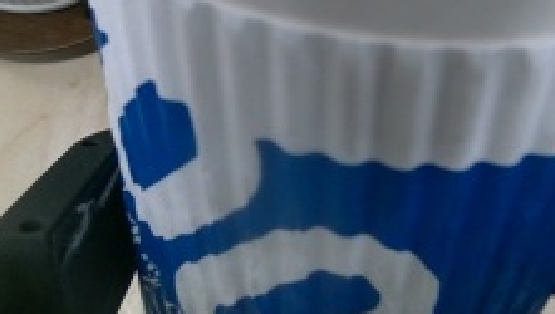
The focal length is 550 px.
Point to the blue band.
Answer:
[312, 275]

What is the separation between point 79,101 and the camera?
0.18m

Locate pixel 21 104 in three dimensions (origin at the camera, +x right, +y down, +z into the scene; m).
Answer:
(-0.085, -0.018, 0.179)

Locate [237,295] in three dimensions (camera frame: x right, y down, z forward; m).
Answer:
(-0.005, 0.017, 0.069)

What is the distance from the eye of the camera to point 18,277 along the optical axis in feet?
0.22

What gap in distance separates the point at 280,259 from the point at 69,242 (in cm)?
2.9

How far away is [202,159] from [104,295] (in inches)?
1.47

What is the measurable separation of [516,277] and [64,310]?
0.184 ft

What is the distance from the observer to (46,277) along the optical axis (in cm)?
6.9

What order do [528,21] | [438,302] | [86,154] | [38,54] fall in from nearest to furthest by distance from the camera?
[528,21] < [438,302] < [86,154] < [38,54]

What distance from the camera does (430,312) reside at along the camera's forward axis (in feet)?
0.21

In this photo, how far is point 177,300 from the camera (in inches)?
3.03

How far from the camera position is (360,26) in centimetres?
4.3

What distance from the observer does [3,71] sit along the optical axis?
18.0cm

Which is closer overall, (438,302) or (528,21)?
(528,21)

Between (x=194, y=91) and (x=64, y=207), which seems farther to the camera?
(x=64, y=207)

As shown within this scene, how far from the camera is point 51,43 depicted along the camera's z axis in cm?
17.1

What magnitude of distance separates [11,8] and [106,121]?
4.6cm
